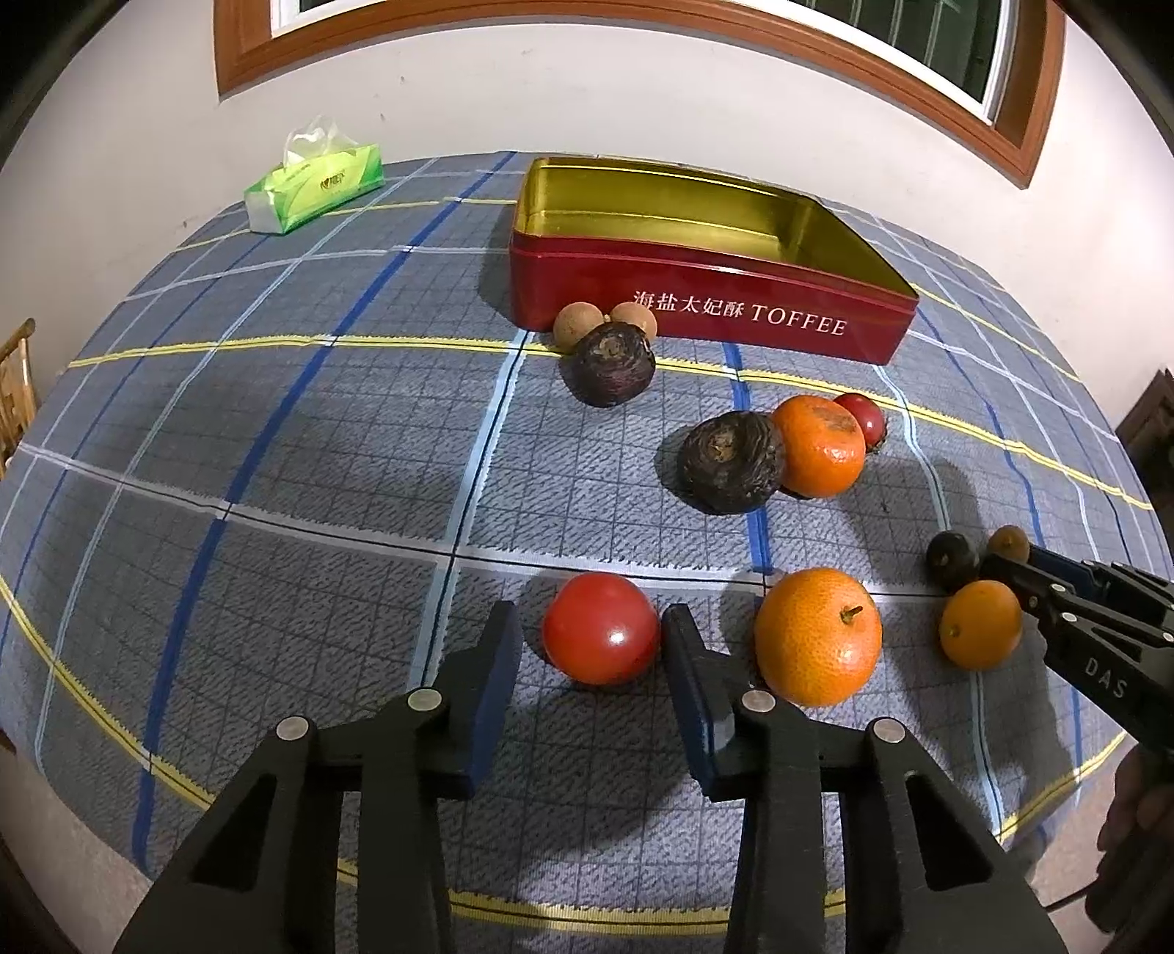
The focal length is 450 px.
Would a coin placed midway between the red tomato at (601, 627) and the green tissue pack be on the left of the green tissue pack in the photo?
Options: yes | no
no
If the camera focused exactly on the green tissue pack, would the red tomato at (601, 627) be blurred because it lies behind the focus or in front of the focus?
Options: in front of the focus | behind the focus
in front of the focus
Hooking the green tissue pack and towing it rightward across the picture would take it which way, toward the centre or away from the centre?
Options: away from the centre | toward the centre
toward the centre
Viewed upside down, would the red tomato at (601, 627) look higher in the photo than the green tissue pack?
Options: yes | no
yes
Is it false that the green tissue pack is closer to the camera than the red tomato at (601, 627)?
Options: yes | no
yes
